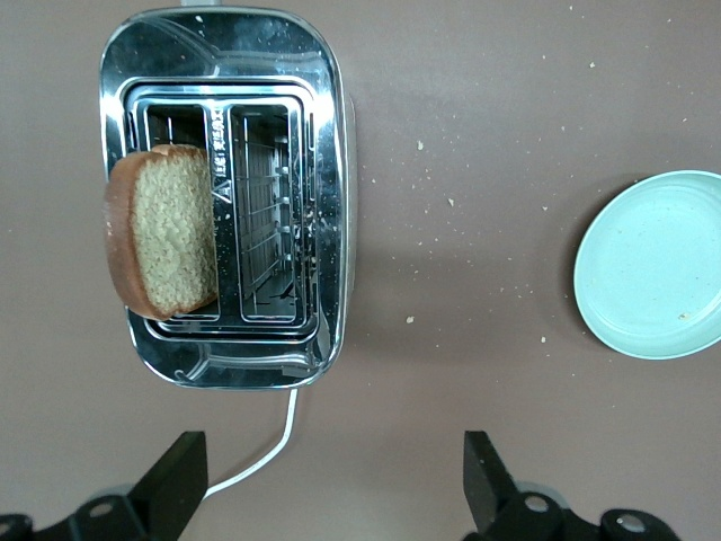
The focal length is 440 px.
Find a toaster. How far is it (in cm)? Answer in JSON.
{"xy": [241, 83], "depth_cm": 25.6}
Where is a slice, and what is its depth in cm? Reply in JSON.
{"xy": [159, 202], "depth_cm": 25.1}
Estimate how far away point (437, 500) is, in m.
0.541
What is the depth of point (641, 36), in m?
0.411
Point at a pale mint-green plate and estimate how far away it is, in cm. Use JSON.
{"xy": [647, 276], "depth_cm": 46.3}
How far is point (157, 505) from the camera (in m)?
0.115
